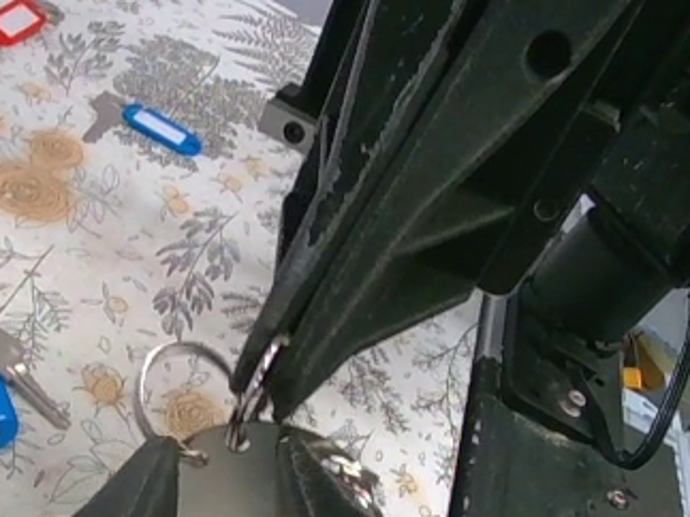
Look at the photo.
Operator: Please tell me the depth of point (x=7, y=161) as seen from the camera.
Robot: about 15.2 inches
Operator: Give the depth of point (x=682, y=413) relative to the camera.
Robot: about 19.7 inches
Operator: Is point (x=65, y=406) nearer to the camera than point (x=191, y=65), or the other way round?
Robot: point (x=65, y=406)
